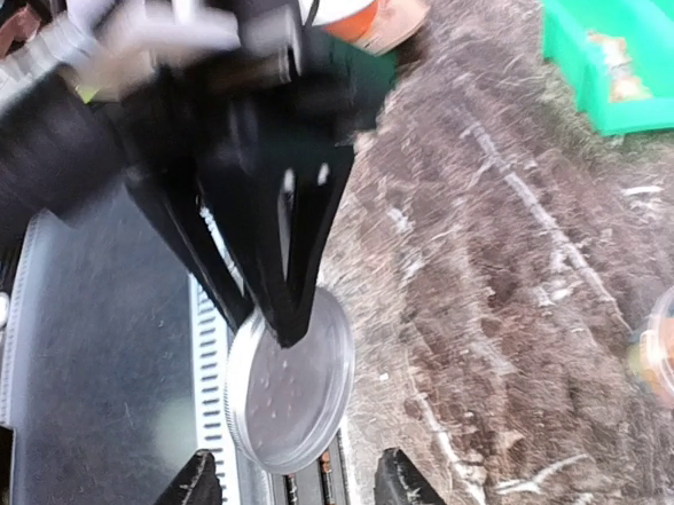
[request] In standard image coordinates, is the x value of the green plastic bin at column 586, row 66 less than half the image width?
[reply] no
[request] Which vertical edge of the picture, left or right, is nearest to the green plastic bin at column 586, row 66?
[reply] right
